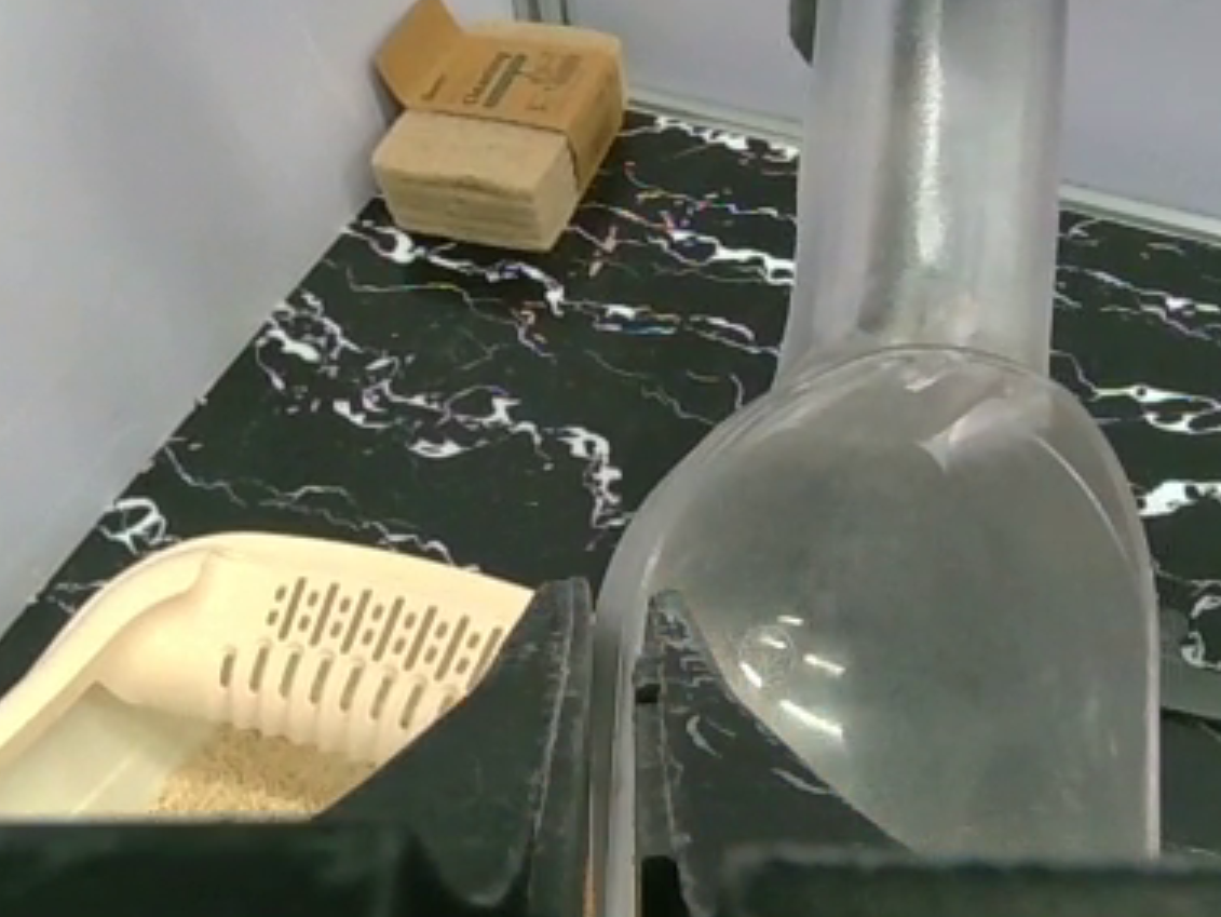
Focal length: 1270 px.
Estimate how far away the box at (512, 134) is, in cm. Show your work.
True span ≈ 12.0 cm
Opposite edges: (404, 106), (605, 158)
Apparent span = √((605 − 404)² + (158 − 106)²) = 208 px
Distance = focal length × true span ÷ apparent span = 1270 × 12.0 ÷ 208 = 73.3 cm
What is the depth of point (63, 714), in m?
0.450
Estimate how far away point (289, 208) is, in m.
0.691
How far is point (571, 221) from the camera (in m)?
0.730
